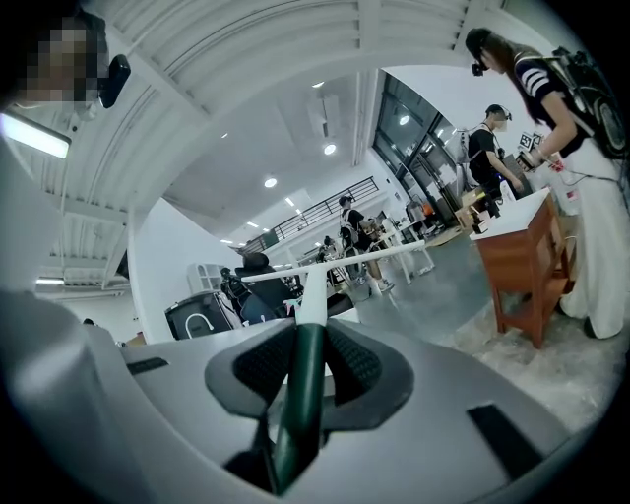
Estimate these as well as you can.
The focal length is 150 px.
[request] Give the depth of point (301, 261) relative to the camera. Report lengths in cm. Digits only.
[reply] 631.2
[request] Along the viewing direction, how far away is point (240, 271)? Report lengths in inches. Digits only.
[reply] 39.0
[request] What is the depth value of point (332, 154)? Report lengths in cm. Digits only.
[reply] 563.9
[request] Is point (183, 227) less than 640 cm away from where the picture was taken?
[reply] yes
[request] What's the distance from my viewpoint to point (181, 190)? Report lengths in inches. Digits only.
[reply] 150.9
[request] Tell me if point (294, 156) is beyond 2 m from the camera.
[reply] yes
